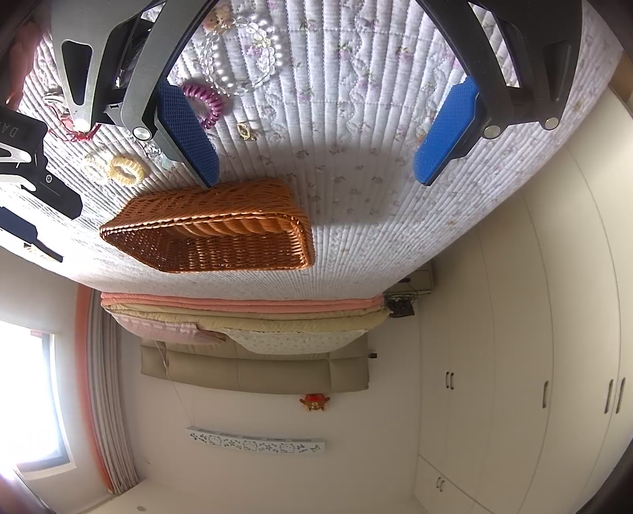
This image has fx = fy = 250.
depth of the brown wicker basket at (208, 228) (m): 0.34
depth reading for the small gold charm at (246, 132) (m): 0.20
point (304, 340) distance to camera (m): 1.21
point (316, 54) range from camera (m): 0.12
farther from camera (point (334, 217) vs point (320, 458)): point (320, 458)
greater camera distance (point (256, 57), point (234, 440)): point (234, 440)
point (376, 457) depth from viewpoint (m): 1.54
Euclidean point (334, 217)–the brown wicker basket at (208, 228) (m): 0.19
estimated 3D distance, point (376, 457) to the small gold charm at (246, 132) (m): 2.36
